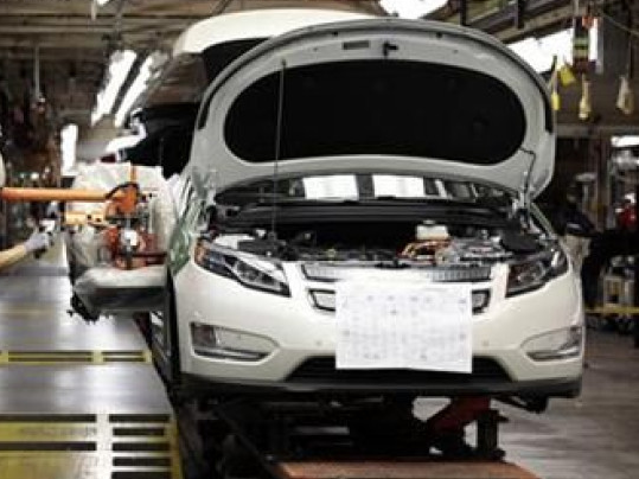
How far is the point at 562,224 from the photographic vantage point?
48.4 ft

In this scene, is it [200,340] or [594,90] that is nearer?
[200,340]

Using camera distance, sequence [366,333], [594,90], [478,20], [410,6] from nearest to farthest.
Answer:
1. [366,333]
2. [410,6]
3. [478,20]
4. [594,90]

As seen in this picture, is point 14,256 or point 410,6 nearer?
point 14,256

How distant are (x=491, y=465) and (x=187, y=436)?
2.94 metres

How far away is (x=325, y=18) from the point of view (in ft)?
23.8

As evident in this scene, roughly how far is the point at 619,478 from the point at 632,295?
8680mm

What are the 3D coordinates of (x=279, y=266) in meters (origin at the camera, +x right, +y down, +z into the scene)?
(-0.16, 0.11, 5.45)

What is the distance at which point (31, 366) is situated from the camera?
11.4 meters

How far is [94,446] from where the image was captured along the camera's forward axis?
7936mm

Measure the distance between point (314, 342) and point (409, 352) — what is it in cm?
38

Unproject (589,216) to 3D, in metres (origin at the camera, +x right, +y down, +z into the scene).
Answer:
(4.22, -0.36, 20.99)

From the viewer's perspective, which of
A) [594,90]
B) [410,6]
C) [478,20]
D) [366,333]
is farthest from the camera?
[594,90]

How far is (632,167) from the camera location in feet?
69.3

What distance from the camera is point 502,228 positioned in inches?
241

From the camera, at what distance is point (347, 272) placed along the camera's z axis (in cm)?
539

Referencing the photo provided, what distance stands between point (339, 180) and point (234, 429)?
1.34 metres

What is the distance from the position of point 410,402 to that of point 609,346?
8.52 m

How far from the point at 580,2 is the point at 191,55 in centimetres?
490

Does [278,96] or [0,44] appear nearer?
[278,96]

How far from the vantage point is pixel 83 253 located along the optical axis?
9199 millimetres

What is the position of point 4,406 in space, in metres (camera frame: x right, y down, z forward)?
(-2.19, 1.16, 9.19)

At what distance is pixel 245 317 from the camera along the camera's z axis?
17.5 ft
